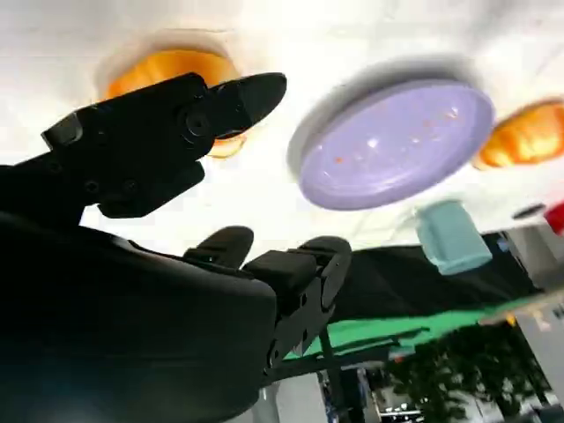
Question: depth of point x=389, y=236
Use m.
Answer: 0.621 m

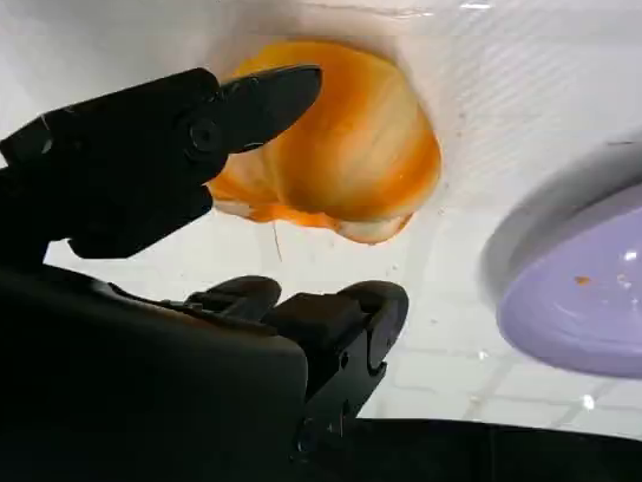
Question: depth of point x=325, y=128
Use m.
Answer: 0.157 m

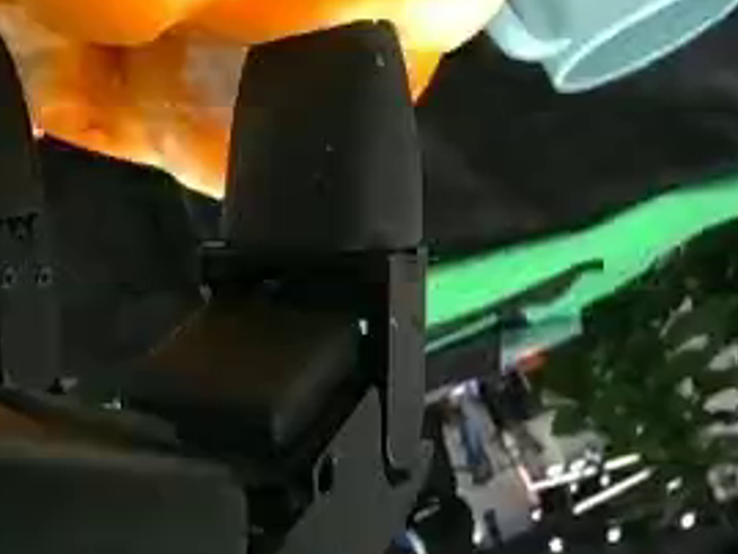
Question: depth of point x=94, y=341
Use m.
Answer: 0.742 m

